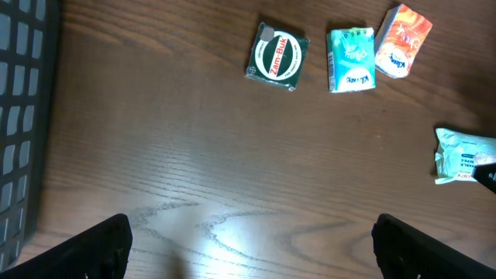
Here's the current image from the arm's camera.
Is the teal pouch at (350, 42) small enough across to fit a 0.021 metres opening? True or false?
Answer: false
